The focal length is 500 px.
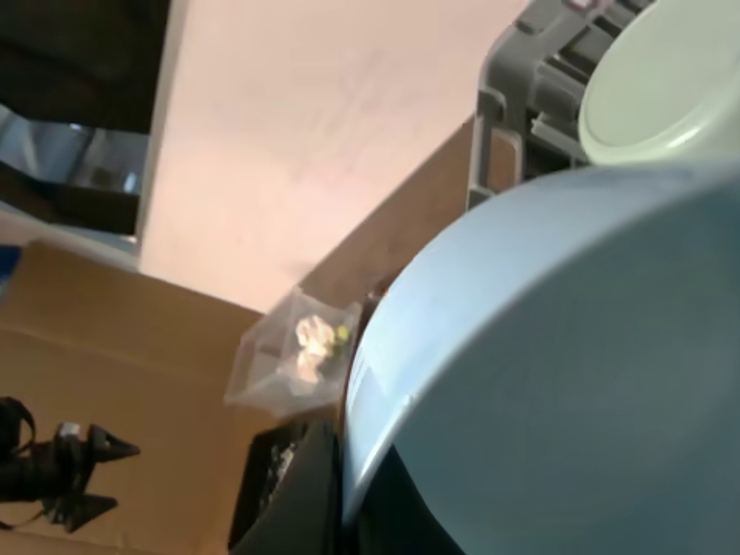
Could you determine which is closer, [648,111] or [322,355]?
[648,111]

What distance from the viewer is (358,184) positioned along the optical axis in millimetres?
786

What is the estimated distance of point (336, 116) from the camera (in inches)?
26.10

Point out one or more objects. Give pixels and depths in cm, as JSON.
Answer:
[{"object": "small light blue bowl", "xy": [586, 355], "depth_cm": 13.0}]

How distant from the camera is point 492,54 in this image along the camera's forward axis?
0.396m

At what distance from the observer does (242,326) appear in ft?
4.400

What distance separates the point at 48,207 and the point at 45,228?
7.3 cm

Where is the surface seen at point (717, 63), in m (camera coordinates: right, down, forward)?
(0.138, -0.085, 0.208)

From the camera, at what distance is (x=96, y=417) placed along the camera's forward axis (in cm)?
110.7

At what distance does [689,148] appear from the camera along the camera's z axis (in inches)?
8.56

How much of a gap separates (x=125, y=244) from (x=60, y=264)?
0.157 m

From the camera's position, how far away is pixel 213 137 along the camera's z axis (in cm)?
74.3

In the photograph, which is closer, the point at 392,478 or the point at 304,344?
the point at 392,478

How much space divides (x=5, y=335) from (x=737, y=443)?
51.81 inches

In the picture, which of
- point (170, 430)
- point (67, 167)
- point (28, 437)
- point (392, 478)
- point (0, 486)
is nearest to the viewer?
point (392, 478)

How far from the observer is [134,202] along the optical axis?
1.050 metres

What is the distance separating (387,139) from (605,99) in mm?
449

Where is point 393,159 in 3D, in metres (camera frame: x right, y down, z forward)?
(0.033, -0.169, 0.721)
